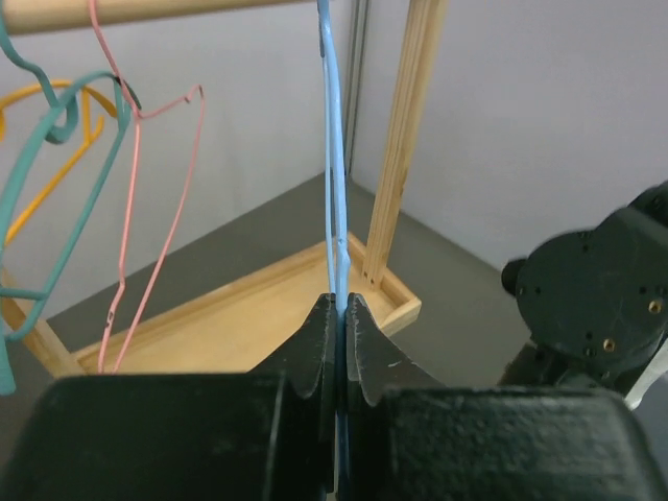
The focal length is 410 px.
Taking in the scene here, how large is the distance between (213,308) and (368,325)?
2.327 ft

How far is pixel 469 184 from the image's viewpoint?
36.53 inches

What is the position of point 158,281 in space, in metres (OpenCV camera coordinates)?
(-0.371, 0.062, 0.831)

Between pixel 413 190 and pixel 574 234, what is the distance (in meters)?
0.890

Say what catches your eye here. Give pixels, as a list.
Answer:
- pink hanger [135,140]

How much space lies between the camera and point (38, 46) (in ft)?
1.740

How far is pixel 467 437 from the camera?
31 mm

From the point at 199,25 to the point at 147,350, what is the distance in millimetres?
561

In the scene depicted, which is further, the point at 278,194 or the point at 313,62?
the point at 278,194

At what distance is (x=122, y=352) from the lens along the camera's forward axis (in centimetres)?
65.4

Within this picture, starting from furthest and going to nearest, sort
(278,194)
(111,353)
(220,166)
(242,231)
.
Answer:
1. (278,194)
2. (242,231)
3. (220,166)
4. (111,353)

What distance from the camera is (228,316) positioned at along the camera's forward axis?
0.777 metres

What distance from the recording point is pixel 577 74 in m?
0.679

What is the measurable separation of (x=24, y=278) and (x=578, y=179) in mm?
998

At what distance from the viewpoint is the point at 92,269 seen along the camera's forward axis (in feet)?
2.517

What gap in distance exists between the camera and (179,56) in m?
0.673

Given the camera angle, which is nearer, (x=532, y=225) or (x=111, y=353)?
(x=111, y=353)

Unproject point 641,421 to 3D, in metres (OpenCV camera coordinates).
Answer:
(0.517, 0.291, 0.690)
